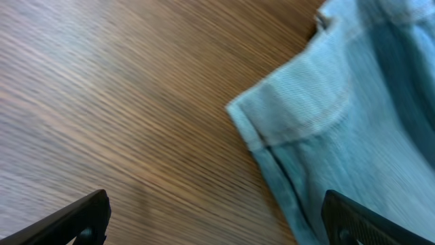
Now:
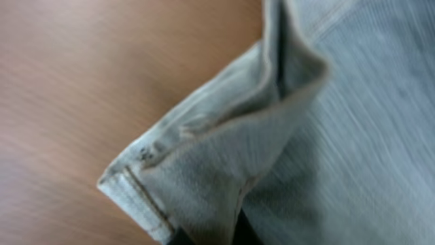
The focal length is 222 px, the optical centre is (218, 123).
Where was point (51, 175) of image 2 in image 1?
[59, 128]
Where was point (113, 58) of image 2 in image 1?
[105, 51]
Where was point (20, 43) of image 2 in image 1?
[45, 40]
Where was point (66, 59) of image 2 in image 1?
[74, 51]
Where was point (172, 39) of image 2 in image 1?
[144, 39]
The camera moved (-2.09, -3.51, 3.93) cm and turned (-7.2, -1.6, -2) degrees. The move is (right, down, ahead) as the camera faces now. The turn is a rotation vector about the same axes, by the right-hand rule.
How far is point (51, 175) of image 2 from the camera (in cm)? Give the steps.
Match in image 1: (59, 128)
Lens distortion: small
With the camera's turn undone = (59, 128) rotated by (7.2, 1.6, 2) degrees = (68, 95)
Parallax in y = 95 - 175 = -80 px
Pixels from centre = 95 - 123 = -28 px
Depth = (focal length · move down - pixels from centre · move ahead) / parallax = (222 · (-3.51) - (-28) · 3.93) / (-80) = (-779.22 - (-110.04)) / (-80) = -669.18 / (-80) = 8.4 cm
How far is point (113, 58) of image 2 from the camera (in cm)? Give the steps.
Match in image 1: (105, 51)
Lens distortion: small
With the camera's turn undone = (105, 51) rotated by (7.2, 1.6, 2) degrees = (110, 16)
Parallax in y = 16 - 58 = -42 px
Pixels from centre = 16 - 123 = -107 px
Depth = (focal length · move down - pixels from centre · move ahead) / parallax = (222 · (-3.51) - (-107) · 3.93) / (-42) = (-779.22 - (-420.51)) / (-42) = -358.71 / (-42) = 8.5 cm
